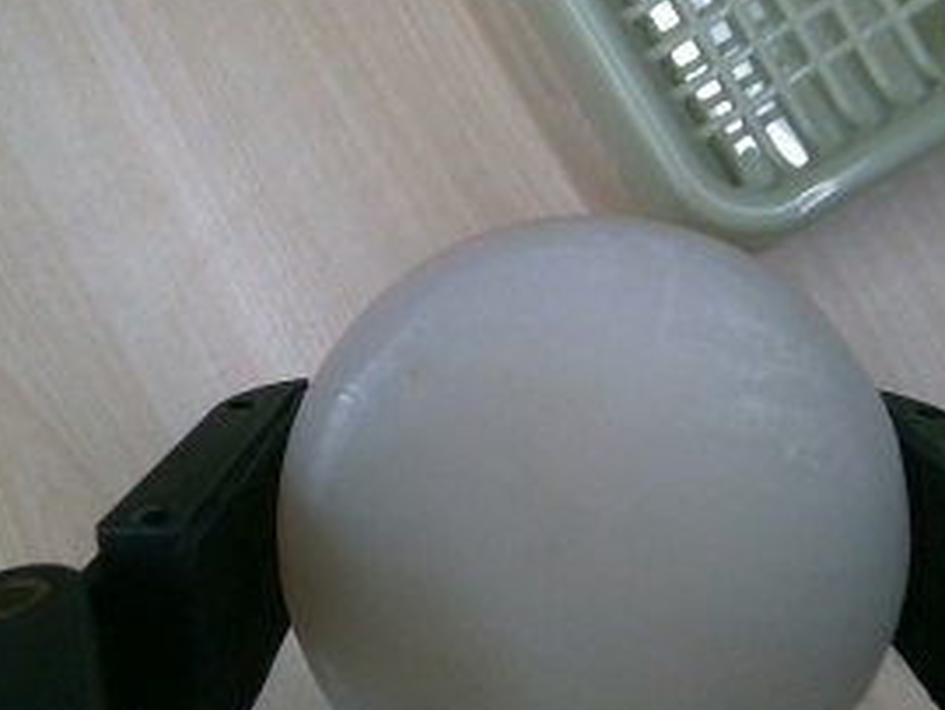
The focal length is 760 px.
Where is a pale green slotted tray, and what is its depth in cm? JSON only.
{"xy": [778, 71], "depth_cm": 15.6}
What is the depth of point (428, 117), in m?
0.180
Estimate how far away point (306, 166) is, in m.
0.183
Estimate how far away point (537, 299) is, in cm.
7.4
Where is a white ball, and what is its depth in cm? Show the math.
Position in the image: (596, 519)
Edge pixels: (281, 503), (904, 503)
Apparent size = 904 - 281 = 623 px
Actual size ≈ 6.4 cm
Distance from the camera = focal length * actual size / apparent size = 760 * 6.4 / 623 = 7.8 cm
